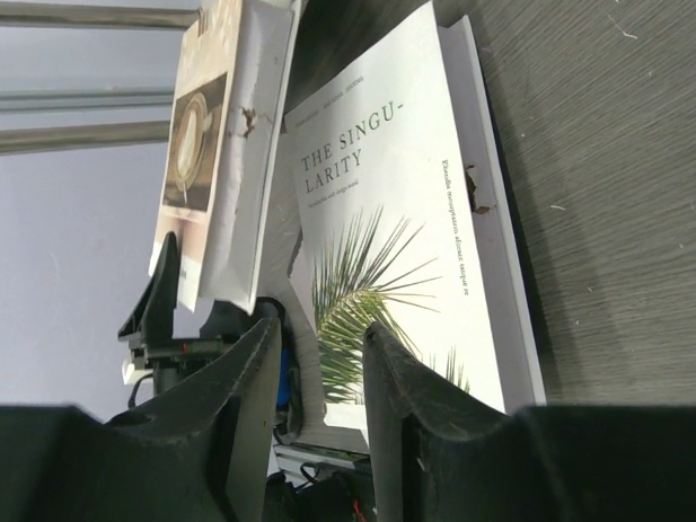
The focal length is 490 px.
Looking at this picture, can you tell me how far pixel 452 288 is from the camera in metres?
0.298

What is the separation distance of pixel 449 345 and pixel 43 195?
2.712 feet

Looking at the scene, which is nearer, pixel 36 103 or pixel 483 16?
pixel 483 16

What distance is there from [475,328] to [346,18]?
0.310 metres

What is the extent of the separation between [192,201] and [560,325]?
26.3cm

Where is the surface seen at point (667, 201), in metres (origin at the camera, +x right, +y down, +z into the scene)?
(0.155, -0.029, 0.242)

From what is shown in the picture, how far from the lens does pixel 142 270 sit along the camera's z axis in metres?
0.882

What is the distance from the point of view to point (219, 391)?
8.6 centimetres

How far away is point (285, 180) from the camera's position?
0.627 metres

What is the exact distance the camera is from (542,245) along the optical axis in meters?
0.310

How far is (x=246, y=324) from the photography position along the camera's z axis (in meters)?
0.388

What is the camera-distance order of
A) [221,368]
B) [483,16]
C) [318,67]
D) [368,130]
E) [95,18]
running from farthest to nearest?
[95,18] → [318,67] → [368,130] → [483,16] → [221,368]

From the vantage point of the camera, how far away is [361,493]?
0.594m

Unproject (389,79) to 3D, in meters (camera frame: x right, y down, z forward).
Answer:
(0.028, -0.122, 0.331)

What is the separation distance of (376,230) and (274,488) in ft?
1.264

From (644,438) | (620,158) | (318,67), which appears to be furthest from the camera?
(318,67)

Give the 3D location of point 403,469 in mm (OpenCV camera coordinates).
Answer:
(8, 28, 66)

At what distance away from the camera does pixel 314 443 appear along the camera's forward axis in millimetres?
711

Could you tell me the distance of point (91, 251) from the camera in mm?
852

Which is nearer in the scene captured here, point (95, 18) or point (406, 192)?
point (406, 192)

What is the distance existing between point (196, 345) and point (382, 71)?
235 mm

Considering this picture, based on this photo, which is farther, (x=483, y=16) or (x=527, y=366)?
(x=483, y=16)

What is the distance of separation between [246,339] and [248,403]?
0.113ft
